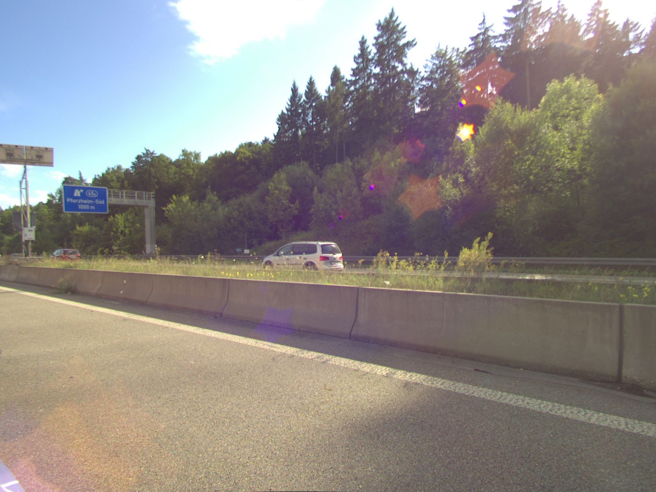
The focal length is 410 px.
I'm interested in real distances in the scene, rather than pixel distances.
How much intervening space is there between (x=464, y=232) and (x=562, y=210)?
222 inches

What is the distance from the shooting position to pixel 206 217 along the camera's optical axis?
47635 millimetres

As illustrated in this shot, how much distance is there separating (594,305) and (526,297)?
0.69 meters

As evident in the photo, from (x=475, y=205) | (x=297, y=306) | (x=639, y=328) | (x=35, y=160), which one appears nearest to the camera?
(x=639, y=328)

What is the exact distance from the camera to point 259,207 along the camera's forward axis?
154 feet

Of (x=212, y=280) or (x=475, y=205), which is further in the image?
(x=475, y=205)

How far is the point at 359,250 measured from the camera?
657 inches

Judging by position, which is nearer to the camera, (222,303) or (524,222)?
(222,303)

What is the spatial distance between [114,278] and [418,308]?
1054 cm

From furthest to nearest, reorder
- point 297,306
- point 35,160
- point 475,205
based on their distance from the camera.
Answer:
point 475,205 → point 35,160 → point 297,306

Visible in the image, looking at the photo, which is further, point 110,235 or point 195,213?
point 110,235

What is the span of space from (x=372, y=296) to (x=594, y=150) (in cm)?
2152

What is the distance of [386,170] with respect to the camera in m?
33.9

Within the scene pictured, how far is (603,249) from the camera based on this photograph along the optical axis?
23.5m

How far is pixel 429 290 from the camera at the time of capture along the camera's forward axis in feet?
21.8

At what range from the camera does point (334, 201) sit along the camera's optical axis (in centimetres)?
3780

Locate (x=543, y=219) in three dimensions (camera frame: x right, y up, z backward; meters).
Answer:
(13.82, 1.67, -27.40)

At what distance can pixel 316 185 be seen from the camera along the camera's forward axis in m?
47.8

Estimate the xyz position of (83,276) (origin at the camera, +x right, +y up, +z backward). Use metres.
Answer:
(-8.95, -1.11, -14.42)

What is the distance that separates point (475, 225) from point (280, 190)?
788 inches

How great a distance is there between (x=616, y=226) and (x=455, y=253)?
882 cm

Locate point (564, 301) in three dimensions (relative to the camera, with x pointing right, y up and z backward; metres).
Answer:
(2.78, -0.64, -5.03)

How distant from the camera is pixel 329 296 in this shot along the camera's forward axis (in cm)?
722
